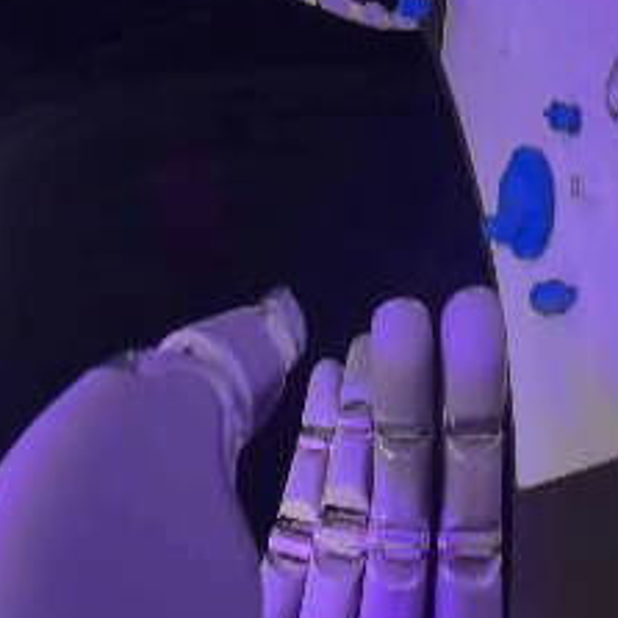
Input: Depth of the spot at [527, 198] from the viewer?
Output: The camera is 0.253 metres from the spot at [527, 198].
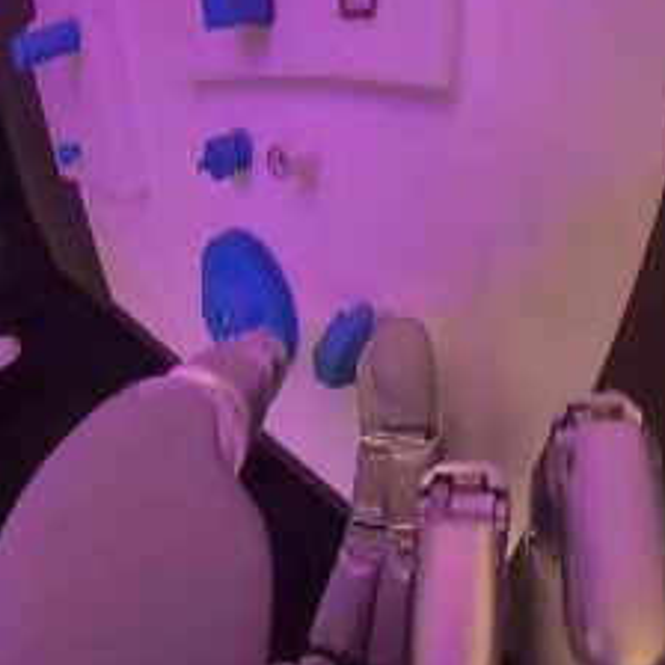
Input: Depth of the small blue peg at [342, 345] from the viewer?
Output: The camera is 0.164 metres from the small blue peg at [342, 345].
